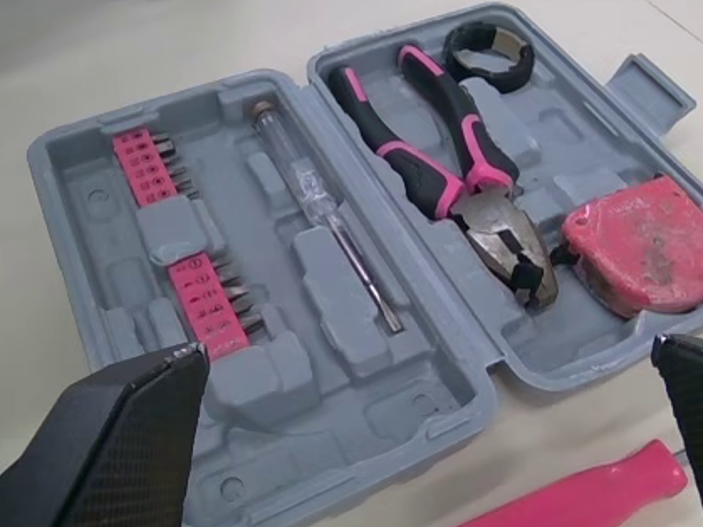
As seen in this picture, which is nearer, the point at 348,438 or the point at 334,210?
the point at 348,438

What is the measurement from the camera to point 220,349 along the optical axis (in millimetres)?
227

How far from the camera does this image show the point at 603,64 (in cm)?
35.5

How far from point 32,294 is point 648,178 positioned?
260 millimetres

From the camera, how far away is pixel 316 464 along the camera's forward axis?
0.695 feet

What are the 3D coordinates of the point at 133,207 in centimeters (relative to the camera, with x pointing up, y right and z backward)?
(2.3, -9.0, -27.5)

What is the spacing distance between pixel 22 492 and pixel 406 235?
209 millimetres

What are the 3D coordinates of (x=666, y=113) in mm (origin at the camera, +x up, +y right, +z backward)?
(66, 139, -286)

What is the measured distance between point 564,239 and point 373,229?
7.8cm

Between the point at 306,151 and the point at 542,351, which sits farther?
the point at 306,151

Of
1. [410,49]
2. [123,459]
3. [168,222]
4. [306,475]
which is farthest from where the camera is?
[410,49]

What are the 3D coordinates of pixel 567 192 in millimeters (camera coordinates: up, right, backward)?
(29, 90, -272)

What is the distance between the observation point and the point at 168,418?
0.08m

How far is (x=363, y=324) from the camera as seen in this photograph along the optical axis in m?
0.23

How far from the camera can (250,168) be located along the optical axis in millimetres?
290

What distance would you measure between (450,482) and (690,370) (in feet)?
0.46

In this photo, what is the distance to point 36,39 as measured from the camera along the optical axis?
363mm

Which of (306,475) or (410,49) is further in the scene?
(410,49)

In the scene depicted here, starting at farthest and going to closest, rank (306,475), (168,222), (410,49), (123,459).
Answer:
(410,49)
(168,222)
(306,475)
(123,459)

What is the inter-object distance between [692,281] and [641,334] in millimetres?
30

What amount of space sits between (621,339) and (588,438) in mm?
41

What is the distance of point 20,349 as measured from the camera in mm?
243

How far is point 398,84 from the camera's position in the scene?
325 millimetres
